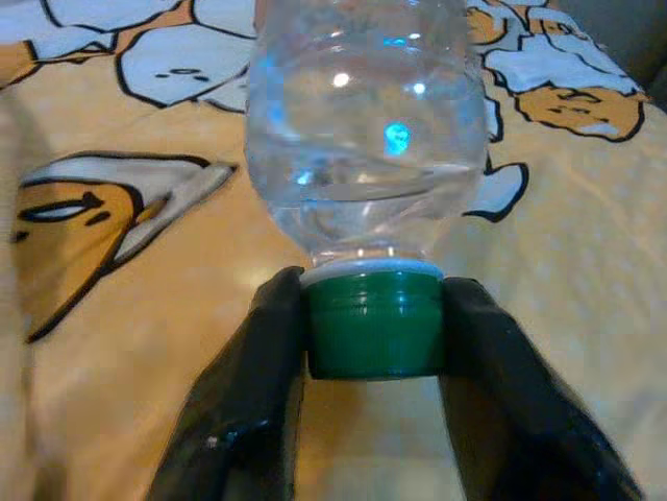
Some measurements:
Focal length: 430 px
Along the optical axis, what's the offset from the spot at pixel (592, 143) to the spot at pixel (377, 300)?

-26cm

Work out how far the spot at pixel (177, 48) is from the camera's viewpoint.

37cm

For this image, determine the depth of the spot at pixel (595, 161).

33cm

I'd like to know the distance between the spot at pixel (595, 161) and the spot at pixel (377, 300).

32cm

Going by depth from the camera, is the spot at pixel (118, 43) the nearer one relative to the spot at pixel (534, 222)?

no

